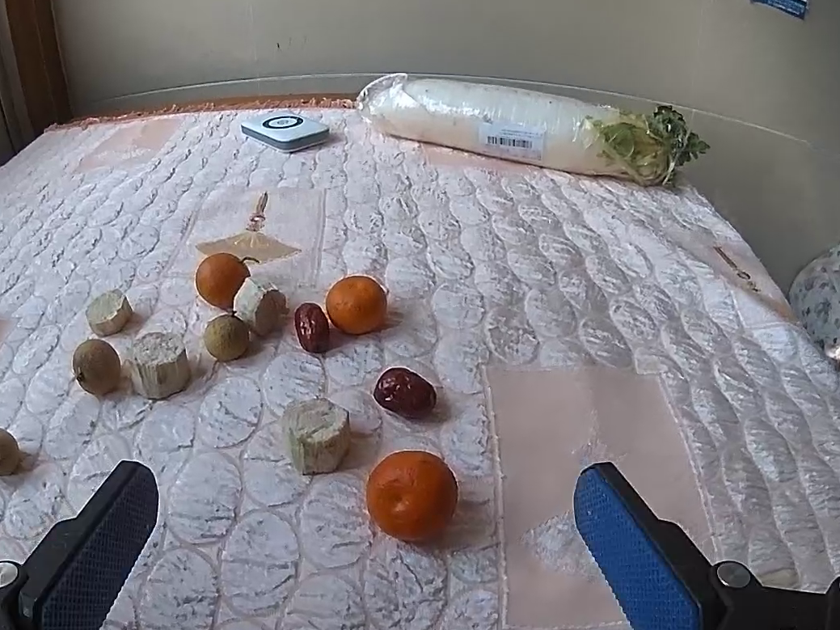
Width-wise, the small orange at pixel (410, 487) comes in at 33 mm.
The 3D distance between the small orange at pixel (410, 487) and the date at pixel (401, 392) comes to 60 mm.
Looking at the date at pixel (401, 392) and the small orange at pixel (410, 487), the camera sits closer to the small orange.
